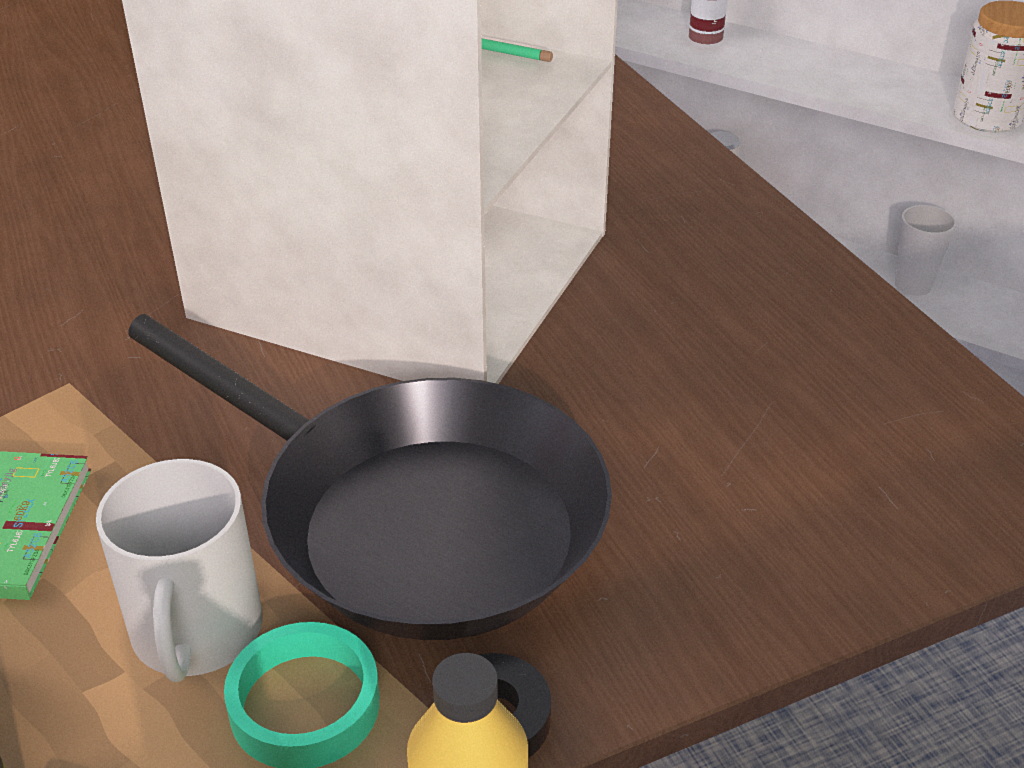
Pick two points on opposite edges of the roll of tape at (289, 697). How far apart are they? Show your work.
Real span ≈ 9.1 cm
Edges: (226, 705), (378, 686)
Apparent span = sqrt((378 - 226)^2 + (705 - 686)^2) = 153 px
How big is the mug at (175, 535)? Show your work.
Real span ≈ 13.7 cm
Edges: (154, 463), (215, 669)
Apparent span = sqrt((215 - 154)^2 + (669 - 463)^2) = 215 px
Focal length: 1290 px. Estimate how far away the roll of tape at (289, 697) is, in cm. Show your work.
Distance from the camera = focal length * real span / apparent span = 1290 * 9.1 / 153 = 76.7 cm
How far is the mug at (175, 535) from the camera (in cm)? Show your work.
Distance from the camera = focal length * real span / apparent span = 1290 * 13.7 / 215 = 82.2 cm
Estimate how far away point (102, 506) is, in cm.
78.4
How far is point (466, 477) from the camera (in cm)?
95.4
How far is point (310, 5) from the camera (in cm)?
86.4
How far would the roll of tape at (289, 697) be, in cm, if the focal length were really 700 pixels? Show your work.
Distance from the camera = focal length * real span / apparent span = 700 * 9.1 / 153 = 41.6 cm
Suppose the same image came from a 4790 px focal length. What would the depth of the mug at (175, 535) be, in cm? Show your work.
Distance from the camera = focal length * real span / apparent span = 4790 * 13.7 / 215 = 305.2 cm
